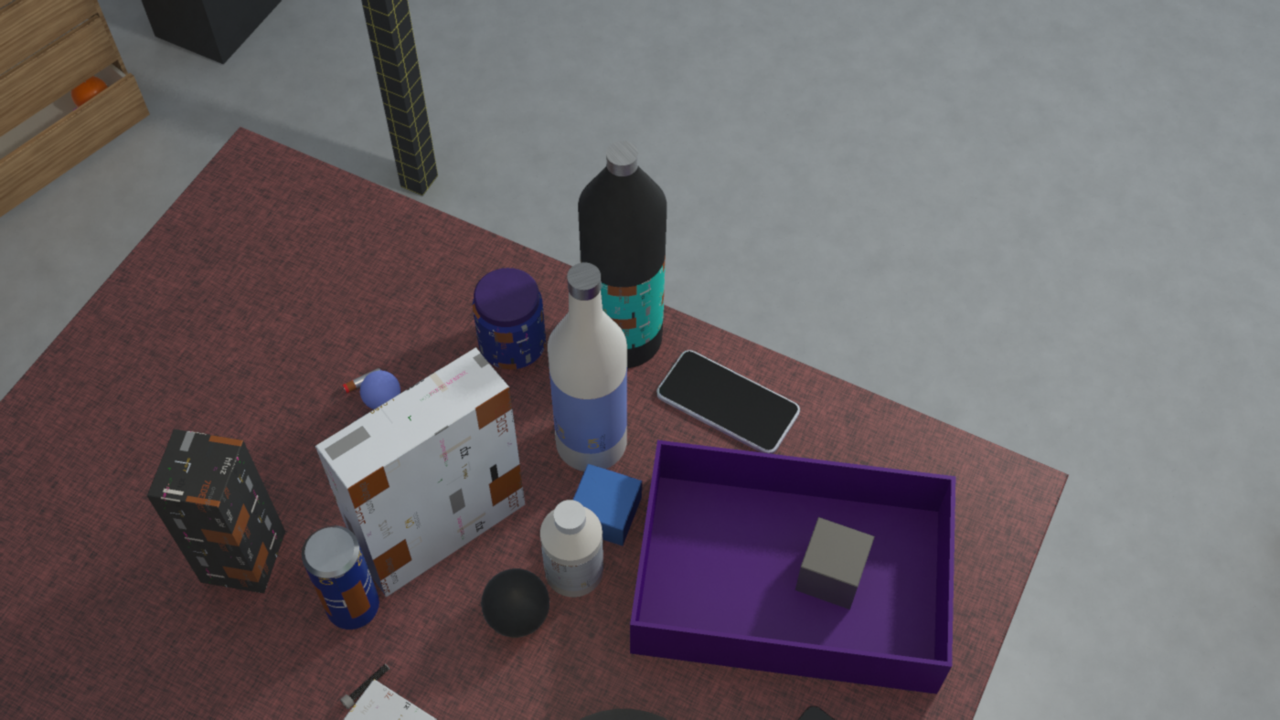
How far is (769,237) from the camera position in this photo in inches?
113.02

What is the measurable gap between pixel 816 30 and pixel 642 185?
76.11 inches

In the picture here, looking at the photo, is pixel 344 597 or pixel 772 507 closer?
pixel 344 597

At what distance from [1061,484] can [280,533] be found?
81.3 cm

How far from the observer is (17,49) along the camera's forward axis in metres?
2.723

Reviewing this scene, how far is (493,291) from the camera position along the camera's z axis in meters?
1.520

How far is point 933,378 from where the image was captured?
2.695 meters

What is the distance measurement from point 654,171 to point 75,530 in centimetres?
170.1

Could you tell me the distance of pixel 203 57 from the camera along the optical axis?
3123 millimetres

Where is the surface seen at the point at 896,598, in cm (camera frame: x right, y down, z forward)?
(25.7, 24.0, 143.8)

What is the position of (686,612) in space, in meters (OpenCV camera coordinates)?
(0.046, 0.252, 1.428)

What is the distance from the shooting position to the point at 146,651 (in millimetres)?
1406

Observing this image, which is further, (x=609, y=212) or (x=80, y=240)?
(x=80, y=240)

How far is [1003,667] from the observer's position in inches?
94.18

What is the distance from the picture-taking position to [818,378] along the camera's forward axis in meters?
1.580

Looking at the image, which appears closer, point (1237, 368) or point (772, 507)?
point (772, 507)

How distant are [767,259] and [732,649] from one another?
1563 millimetres
